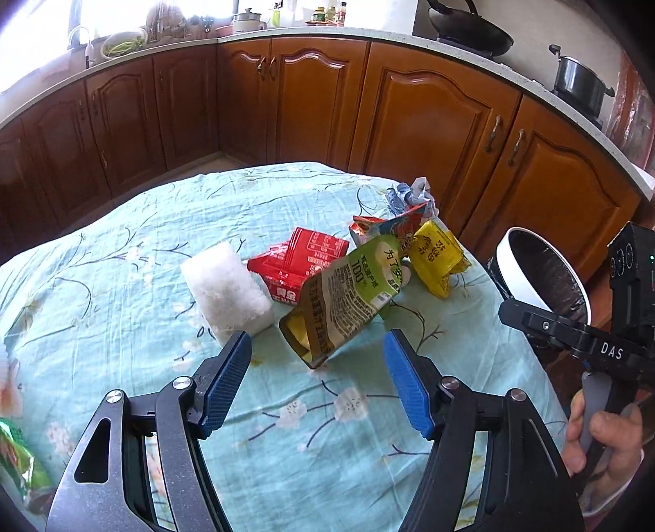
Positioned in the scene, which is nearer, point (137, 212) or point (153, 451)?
point (153, 451)

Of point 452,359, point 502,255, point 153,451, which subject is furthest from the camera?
point 502,255

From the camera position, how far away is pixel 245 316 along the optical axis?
170mm

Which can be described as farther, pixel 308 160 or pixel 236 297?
pixel 308 160

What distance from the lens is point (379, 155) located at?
74.6 centimetres

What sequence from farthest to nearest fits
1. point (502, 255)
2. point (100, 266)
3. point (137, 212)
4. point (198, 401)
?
point (137, 212)
point (502, 255)
point (100, 266)
point (198, 401)

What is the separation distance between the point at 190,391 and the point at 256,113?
47.96 inches

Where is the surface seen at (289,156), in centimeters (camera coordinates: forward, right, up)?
(102.6, -11.4, 49.2)

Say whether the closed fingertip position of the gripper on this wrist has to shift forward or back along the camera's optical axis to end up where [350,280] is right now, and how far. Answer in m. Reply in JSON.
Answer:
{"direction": "forward", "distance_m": 0.042}

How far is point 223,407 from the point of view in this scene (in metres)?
0.078

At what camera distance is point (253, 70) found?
0.846m

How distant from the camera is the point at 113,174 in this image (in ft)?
2.956

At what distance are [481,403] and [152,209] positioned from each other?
1.554 feet

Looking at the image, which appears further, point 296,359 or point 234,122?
point 234,122

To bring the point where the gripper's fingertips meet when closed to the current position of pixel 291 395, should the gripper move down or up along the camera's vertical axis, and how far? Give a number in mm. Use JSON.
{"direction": "down", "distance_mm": 53}

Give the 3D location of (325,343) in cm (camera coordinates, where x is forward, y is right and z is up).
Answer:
(14.7, 0.6, -4.5)

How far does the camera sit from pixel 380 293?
180mm

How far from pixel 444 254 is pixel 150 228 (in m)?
0.324

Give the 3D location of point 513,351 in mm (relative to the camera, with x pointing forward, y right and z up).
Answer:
(191, 204, -85)

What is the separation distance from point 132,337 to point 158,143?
129.7 centimetres

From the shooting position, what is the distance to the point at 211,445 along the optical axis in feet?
0.417

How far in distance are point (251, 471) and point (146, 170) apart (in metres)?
1.428

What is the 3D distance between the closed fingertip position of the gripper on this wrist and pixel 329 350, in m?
0.026

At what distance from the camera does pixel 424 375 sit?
3.01 inches

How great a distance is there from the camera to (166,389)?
6.8cm

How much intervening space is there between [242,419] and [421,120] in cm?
76.7

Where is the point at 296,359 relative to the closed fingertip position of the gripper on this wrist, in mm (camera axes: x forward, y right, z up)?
(49, -14, -32)
